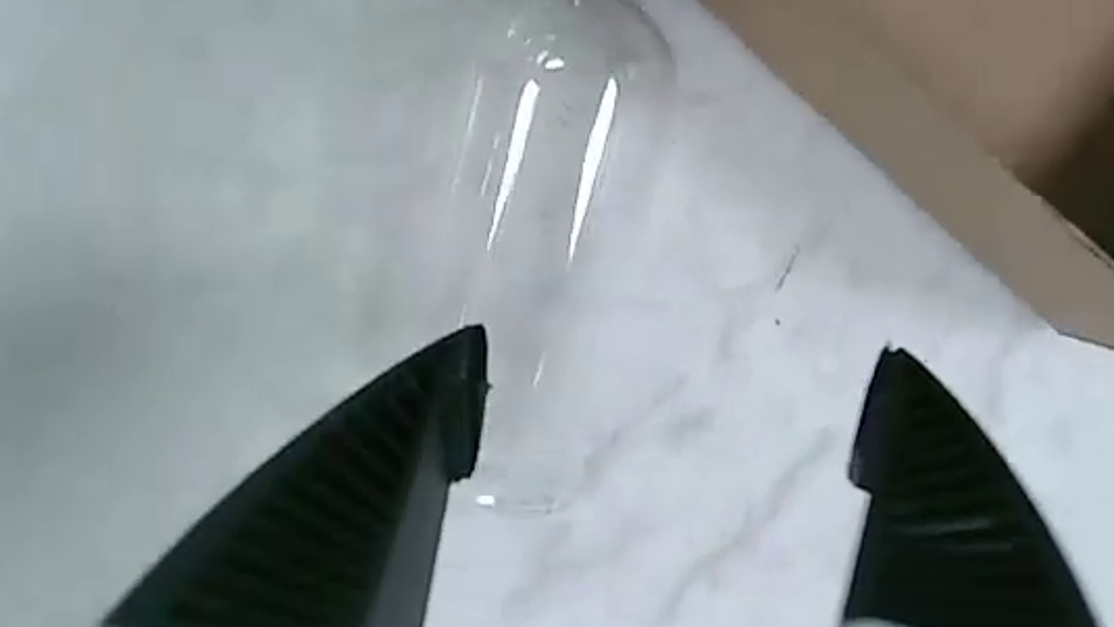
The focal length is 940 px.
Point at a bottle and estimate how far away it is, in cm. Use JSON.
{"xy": [567, 107], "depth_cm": 22.5}
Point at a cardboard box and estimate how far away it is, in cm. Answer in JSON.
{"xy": [988, 7], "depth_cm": 22.4}
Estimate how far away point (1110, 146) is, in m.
0.23
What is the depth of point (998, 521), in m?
0.10
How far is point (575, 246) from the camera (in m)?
0.23
